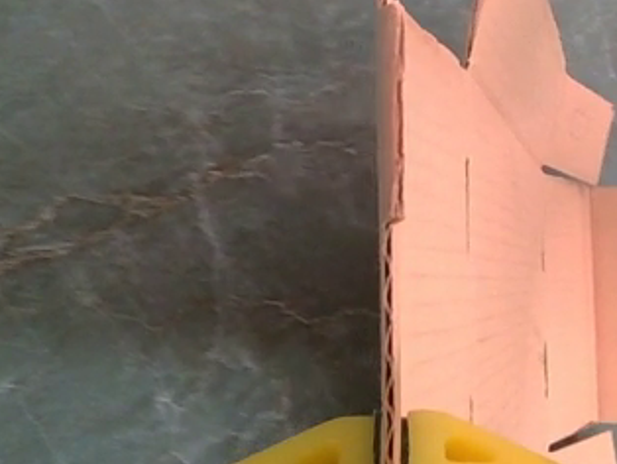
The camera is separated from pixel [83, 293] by one hundred sixty-nine millimetres.
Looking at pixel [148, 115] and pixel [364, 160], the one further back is pixel [364, 160].
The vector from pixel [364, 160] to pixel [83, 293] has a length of one hundred three millimetres.
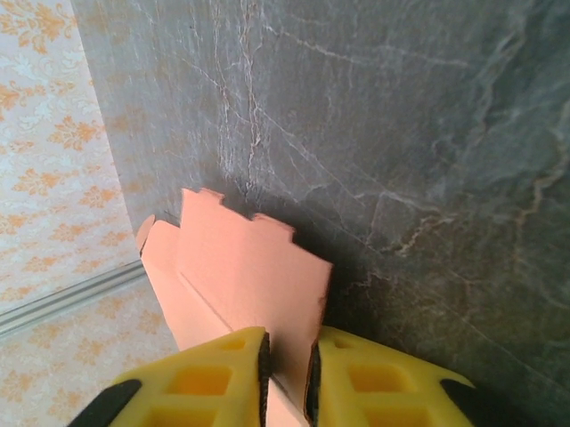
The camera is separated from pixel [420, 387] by sixty millimetres.
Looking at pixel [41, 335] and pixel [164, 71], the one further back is pixel [41, 335].
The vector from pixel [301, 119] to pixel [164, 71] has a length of one hundred two millimetres.
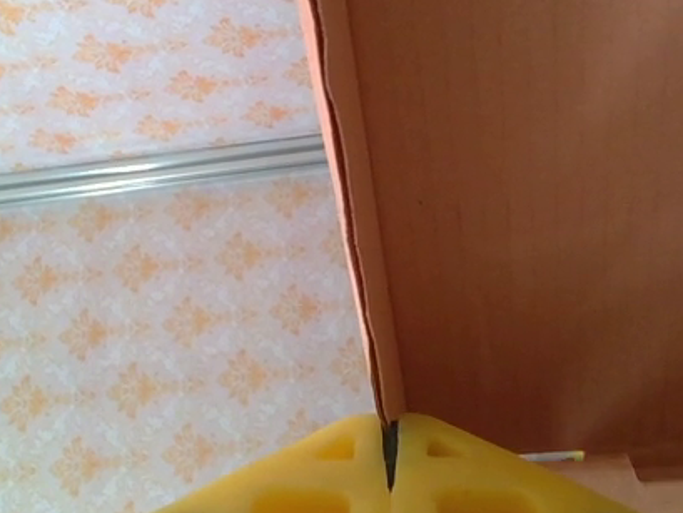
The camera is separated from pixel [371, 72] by ninety-one millimetres.
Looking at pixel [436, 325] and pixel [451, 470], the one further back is pixel [436, 325].
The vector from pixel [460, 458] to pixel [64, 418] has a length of seven hundred sixty-seven millimetres.
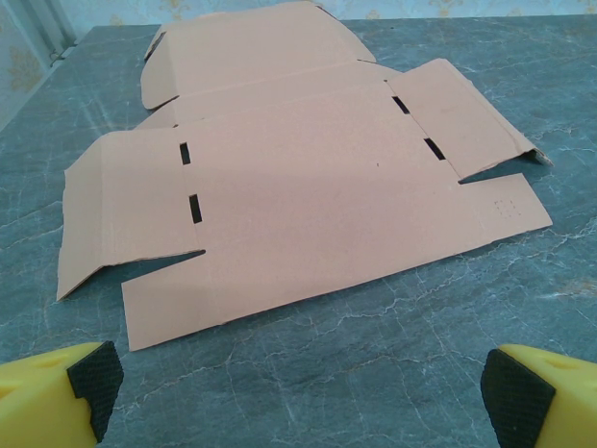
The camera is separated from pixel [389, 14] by three hundred eighty-seven millimetres.
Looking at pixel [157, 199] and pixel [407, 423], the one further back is pixel [157, 199].
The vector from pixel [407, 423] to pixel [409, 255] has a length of seventy-nine millimetres.
